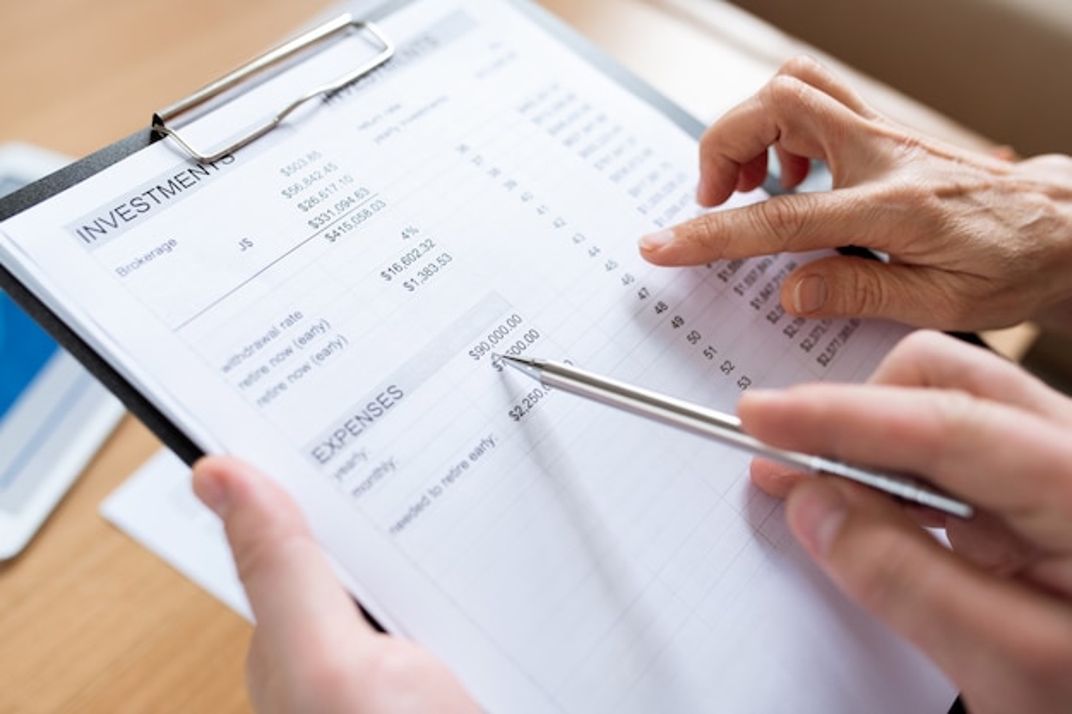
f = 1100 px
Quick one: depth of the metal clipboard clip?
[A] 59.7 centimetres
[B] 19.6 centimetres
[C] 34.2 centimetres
C
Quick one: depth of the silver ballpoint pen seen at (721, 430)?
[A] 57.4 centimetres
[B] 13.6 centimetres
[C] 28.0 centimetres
C
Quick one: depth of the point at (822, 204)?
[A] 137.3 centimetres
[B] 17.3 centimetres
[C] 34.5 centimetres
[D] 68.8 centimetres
C
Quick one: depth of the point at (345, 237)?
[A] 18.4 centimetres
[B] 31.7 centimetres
B
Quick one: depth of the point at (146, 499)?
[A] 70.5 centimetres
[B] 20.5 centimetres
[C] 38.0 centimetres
C
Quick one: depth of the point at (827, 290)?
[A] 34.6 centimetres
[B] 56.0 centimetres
A
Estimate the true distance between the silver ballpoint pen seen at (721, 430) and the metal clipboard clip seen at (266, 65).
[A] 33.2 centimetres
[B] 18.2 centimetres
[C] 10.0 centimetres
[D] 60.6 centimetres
B
